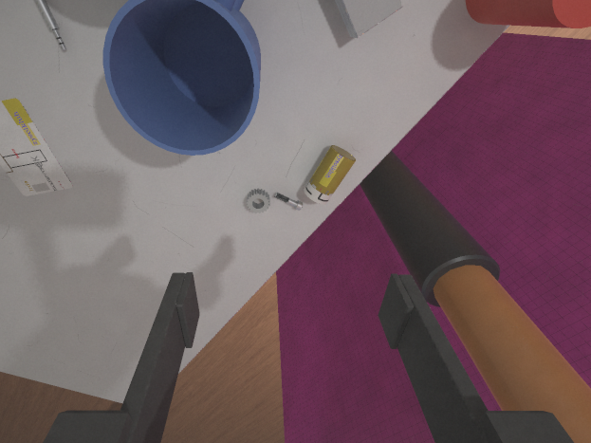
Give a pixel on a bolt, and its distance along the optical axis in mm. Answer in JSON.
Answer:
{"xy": [289, 201], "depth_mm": 307}

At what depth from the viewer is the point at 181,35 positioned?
0.22m

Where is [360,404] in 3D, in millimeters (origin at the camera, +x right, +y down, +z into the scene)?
(119, 348, 586)

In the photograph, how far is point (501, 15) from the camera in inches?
8.21

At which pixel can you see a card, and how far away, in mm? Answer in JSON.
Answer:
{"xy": [18, 146], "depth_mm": 254}

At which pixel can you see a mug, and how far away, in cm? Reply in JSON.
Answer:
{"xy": [184, 69], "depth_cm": 23.3}

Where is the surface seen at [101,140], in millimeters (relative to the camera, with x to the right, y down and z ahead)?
(-176, -73, 260)

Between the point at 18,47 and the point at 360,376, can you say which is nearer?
the point at 18,47

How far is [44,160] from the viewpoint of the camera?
0.26m

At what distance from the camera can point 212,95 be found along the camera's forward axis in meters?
0.25

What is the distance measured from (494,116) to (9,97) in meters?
0.79

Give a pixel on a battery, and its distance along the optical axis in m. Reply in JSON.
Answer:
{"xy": [329, 175], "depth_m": 0.274}

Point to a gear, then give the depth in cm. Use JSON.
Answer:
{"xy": [258, 206], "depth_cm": 30.8}

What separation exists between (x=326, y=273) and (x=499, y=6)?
731mm

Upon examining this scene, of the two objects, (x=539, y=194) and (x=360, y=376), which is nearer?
(x=539, y=194)

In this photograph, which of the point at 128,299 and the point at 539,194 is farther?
the point at 539,194

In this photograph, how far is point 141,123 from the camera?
0.16 m

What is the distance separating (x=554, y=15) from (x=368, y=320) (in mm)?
592

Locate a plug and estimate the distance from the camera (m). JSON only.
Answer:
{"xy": [48, 18], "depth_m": 0.202}

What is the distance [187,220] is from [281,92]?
0.16 meters

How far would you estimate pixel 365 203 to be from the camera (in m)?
0.89

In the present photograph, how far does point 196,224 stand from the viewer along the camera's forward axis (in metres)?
0.32

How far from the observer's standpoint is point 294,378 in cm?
76.9
